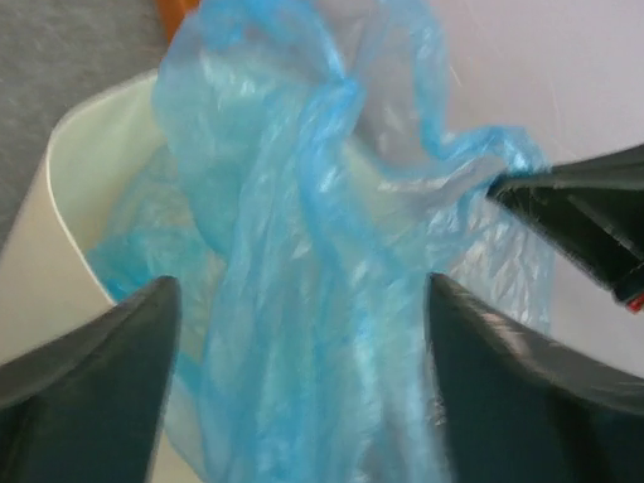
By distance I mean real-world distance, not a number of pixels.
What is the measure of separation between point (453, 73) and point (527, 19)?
0.125 meters

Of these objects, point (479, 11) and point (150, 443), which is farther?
point (479, 11)

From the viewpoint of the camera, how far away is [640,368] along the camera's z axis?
75.2 cm

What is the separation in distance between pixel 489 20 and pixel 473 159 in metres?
0.571

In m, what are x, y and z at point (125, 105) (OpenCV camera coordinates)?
(-0.100, -0.069, 0.270)

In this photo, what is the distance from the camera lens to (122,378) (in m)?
0.104

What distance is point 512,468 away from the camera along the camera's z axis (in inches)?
3.55

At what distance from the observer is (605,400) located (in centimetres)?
6.9

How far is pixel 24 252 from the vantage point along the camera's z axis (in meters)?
0.245

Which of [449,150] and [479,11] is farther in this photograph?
[479,11]

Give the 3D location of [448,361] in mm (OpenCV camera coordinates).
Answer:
(29, 27, 127)

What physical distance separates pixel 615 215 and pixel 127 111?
0.250 m

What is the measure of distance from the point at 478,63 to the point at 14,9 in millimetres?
594

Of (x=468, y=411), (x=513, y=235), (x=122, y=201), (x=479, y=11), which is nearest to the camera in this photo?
(x=468, y=411)

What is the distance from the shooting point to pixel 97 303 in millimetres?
214

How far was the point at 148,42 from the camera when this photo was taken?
656 mm

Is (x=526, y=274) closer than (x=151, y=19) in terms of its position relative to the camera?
Yes

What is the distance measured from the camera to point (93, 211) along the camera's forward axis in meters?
0.322

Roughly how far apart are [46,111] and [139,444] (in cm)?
50.1

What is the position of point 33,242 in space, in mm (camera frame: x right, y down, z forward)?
(-125, 1, 232)

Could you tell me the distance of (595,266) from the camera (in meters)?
0.283

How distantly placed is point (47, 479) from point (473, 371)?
0.248 feet

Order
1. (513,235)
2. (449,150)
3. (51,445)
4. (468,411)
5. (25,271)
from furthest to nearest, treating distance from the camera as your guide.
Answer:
(513,235), (449,150), (25,271), (468,411), (51,445)
